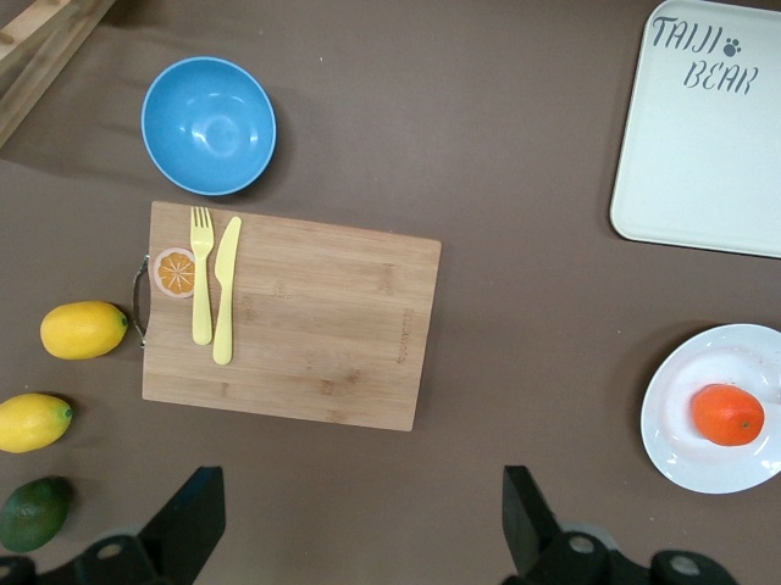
**Compute the x-y correction (gripper frame, no approach) needed to point the gripper at the wooden cutting board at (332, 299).
a. 0.06 m to the left, then 0.03 m up
b. 0.06 m to the right, then 0.03 m down
c. 0.06 m to the left, then 0.03 m down
d. 0.06 m to the right, then 0.03 m up**
a

**if the hand moves 0.2 m straight ahead, does it still fall short of the wooden cutting board
a. No
b. Yes**
b

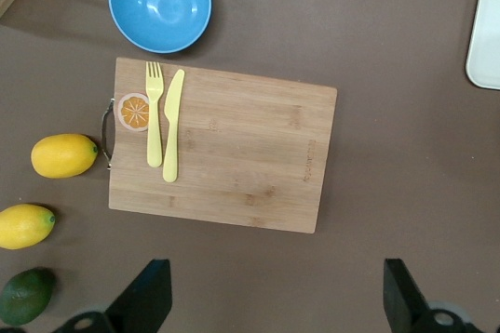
**Compute the x-y correction (gripper frame, no approach) needed to point the gripper at the yellow fork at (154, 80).
a. 0.21 m to the right, then 0.10 m down
b. 0.21 m to the left, then 0.10 m down
c. 0.21 m to the right, then 0.10 m up
d. 0.21 m to the left, then 0.10 m up**
d

**if the hand moves 0.7 m straight ahead, does it still fall short of the orange at (133, 107)
a. Yes
b. No**
b

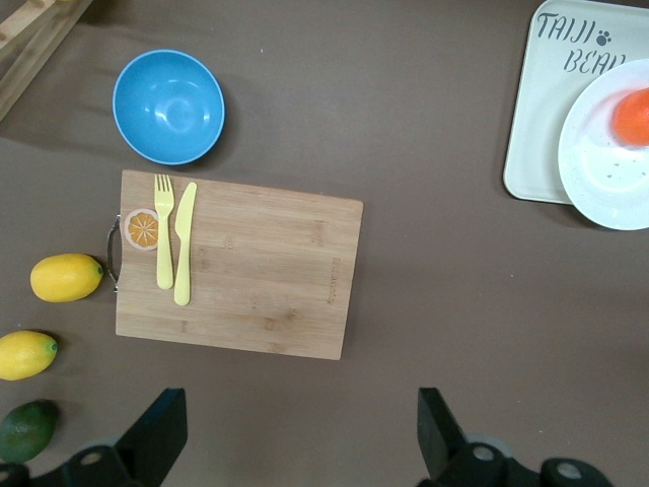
**Compute the x-y correction (gripper frame, no approach) needed to point the gripper at the cutting board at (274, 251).
a. 0.07 m to the left, then 0.02 m down
b. 0.07 m to the left, then 0.02 m up
c. 0.07 m to the right, then 0.02 m down
d. 0.07 m to the right, then 0.02 m up**
b

**if the hand moves 0.9 m straight ahead, does it still fall short of the cutting board
a. Yes
b. No**
b

